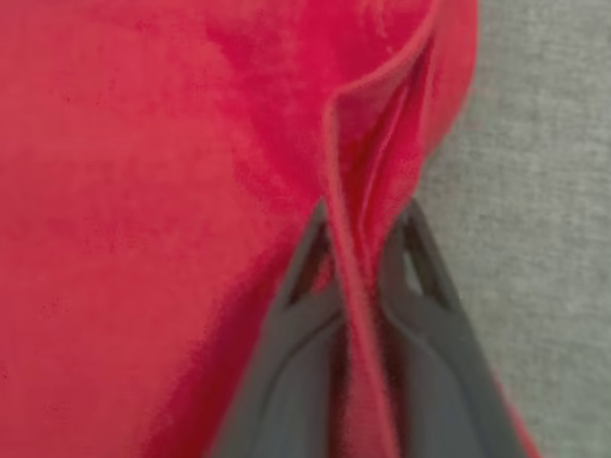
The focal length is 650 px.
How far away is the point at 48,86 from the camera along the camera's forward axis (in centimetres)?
12.2

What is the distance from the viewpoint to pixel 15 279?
4.53 inches

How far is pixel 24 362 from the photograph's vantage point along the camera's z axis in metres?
0.11

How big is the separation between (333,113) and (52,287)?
2.21 inches

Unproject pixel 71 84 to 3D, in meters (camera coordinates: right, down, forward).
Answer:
(-0.043, -0.027, 0.121)

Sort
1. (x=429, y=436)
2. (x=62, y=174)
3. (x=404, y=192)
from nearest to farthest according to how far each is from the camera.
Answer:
1. (x=429, y=436)
2. (x=404, y=192)
3. (x=62, y=174)

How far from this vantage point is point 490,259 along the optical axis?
0.11 meters

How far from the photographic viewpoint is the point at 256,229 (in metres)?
0.11

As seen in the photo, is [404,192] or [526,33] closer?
[404,192]

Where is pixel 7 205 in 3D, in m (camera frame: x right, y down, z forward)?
(-0.052, -0.004, 0.118)

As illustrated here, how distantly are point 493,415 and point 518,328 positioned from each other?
43 mm

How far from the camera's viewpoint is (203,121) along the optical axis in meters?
0.12

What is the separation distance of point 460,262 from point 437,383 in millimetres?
42

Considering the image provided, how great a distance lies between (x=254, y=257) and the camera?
10.8 centimetres

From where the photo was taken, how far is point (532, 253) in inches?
4.24

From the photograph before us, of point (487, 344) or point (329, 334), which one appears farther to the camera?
point (487, 344)

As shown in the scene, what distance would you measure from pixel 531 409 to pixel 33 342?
82 mm

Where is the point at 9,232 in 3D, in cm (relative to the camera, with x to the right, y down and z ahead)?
(-5.1, 0.0, 11.7)

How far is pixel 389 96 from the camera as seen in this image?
0.10m

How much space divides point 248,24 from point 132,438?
0.235 feet

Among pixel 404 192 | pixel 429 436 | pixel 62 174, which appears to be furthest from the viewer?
pixel 62 174

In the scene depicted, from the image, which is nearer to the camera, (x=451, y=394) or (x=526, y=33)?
(x=451, y=394)

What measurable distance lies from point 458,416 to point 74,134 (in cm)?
8.5
